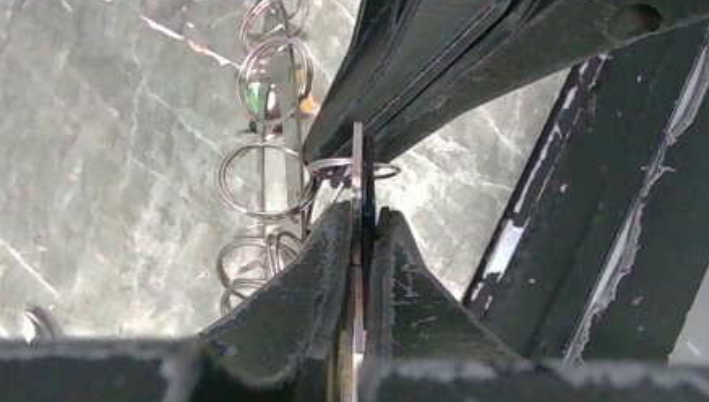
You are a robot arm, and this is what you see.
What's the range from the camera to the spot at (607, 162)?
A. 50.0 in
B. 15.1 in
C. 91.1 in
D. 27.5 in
B.
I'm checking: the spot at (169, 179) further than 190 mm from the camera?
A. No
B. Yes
B.
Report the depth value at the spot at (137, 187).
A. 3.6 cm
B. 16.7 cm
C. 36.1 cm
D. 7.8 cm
C.
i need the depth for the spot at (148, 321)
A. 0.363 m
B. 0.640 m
A.
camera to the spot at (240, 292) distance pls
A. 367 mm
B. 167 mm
A.
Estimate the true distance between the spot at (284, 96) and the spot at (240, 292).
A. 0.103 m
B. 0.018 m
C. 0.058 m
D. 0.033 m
A.
